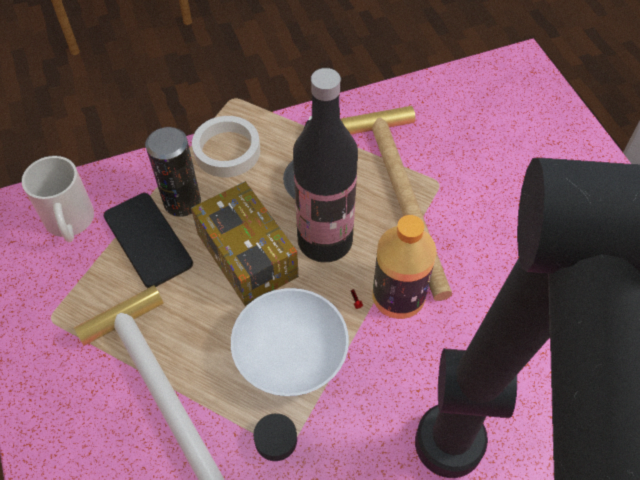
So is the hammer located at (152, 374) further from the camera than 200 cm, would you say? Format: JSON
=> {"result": false}
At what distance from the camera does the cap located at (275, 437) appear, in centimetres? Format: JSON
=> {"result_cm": 84.7}
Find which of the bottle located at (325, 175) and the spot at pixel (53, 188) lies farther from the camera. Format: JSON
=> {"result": "spot at pixel (53, 188)"}
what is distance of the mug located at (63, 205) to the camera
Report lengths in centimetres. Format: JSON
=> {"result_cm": 96.9}
